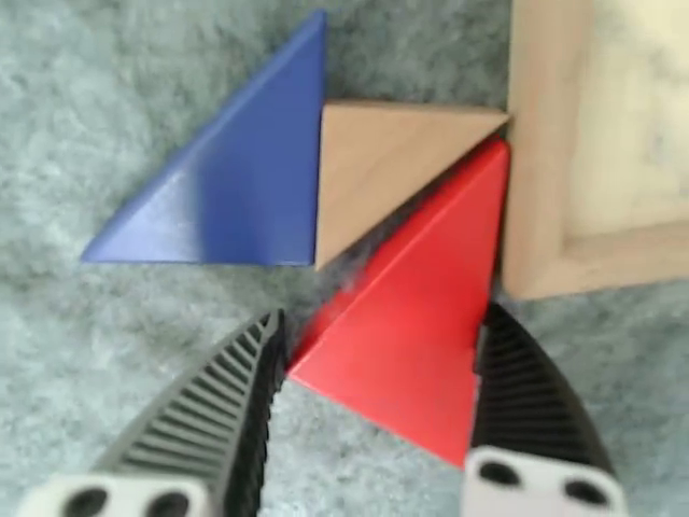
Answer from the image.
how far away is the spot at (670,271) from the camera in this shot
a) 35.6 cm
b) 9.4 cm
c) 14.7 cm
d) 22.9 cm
b
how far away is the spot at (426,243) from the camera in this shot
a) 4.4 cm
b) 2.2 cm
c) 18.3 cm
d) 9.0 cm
d
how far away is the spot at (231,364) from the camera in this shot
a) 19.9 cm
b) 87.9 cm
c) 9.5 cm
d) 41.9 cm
c
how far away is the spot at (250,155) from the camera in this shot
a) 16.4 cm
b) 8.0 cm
b
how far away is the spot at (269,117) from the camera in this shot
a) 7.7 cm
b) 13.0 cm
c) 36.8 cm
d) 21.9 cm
a
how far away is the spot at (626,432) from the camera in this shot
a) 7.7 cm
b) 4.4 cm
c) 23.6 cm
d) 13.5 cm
d
